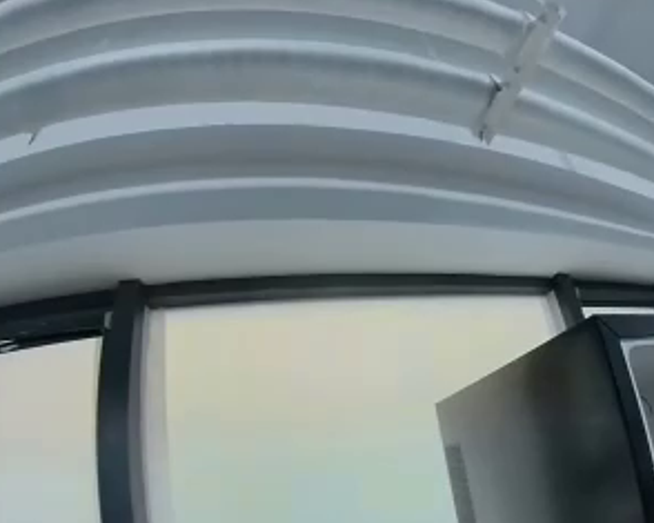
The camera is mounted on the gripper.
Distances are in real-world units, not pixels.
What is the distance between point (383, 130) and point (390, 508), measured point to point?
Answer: 1.11 m
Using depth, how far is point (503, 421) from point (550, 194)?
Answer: 1.21 m
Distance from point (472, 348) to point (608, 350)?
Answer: 1.00 m
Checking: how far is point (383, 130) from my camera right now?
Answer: 1.01 m
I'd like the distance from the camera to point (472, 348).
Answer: 1.11 m
